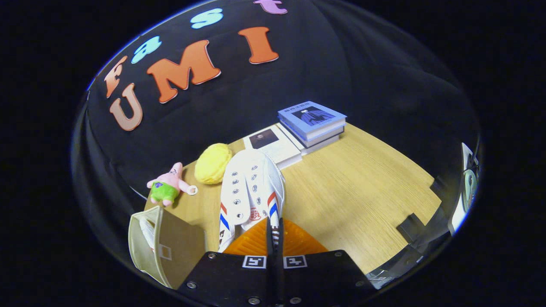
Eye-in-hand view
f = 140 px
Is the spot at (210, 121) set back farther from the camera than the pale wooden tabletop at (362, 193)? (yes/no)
yes

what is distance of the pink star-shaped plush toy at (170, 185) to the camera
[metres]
0.426m

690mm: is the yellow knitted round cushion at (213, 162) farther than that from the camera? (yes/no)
no

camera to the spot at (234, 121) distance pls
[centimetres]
72.3cm

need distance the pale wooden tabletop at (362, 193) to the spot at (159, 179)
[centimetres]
67.4cm

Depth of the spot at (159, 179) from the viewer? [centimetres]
40.9cm

